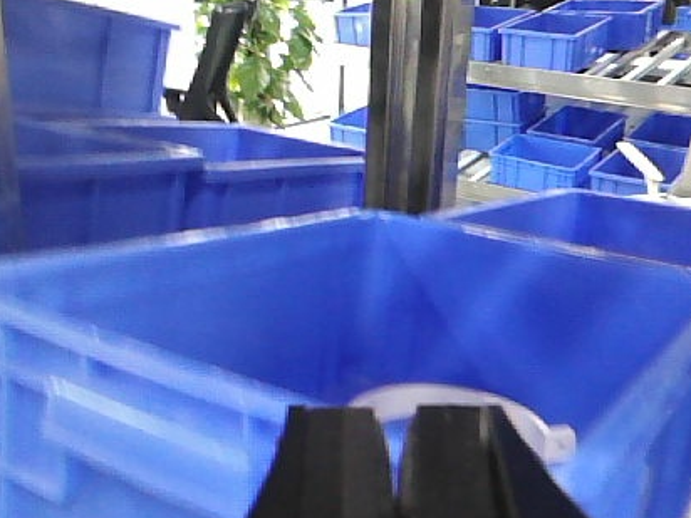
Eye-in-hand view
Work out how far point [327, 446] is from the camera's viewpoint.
Roughly 10.5 centimetres.
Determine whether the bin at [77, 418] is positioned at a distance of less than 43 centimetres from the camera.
Yes.
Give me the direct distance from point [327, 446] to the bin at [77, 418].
Roughly 25.8 centimetres.
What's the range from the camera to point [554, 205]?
Roughly 103.7 centimetres.
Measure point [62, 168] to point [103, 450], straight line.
Roughly 46.3 centimetres.
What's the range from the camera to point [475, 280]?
Roughly 69.5 centimetres.
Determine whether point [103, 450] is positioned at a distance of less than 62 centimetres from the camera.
Yes.
